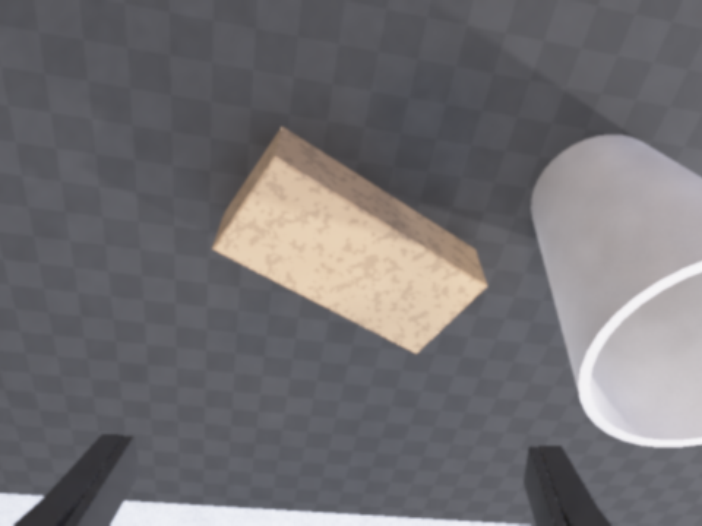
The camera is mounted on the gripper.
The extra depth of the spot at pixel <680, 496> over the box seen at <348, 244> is 14.9 cm.
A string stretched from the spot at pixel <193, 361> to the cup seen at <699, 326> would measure 21.9 cm.
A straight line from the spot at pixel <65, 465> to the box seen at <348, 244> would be 23.4 cm long.
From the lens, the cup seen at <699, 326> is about 19.1 cm away.
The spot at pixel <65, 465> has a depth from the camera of 32.5 cm.
